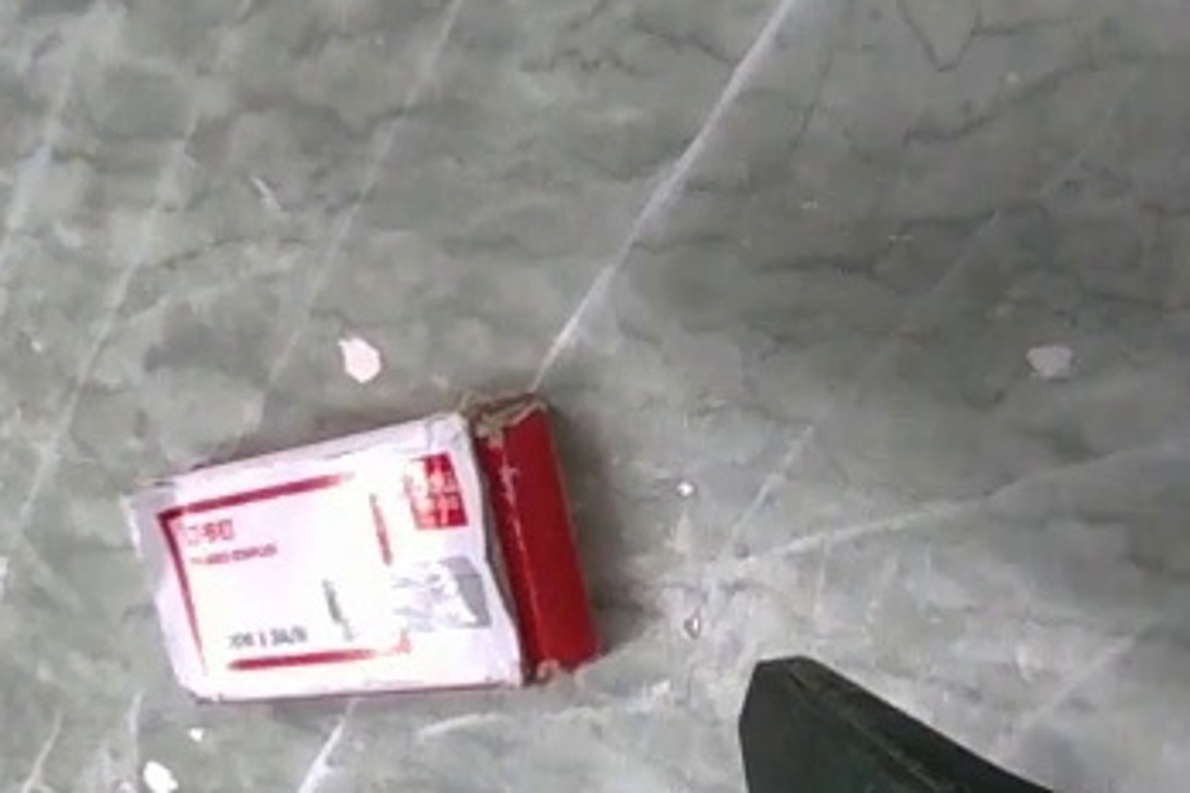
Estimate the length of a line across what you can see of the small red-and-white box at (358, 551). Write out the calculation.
True size ≈ 3.6 cm
Edges: (334, 442), (388, 689)
Size in pixels = √((388 − 334)² + (689 − 442)²) = 253 px
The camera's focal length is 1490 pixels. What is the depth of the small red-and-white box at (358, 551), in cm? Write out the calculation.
Depth = focal length × true size ÷ size in pixels = 1490 × 3.6 ÷ 253 = 21.2 cm
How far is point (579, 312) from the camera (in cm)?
19.7
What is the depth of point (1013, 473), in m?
0.166
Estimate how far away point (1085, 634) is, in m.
0.164
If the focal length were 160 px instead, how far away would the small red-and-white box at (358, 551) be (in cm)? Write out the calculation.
Depth = focal length × true size ÷ size in pixels = 160 × 3.6 ÷ 253 = 2.3 cm
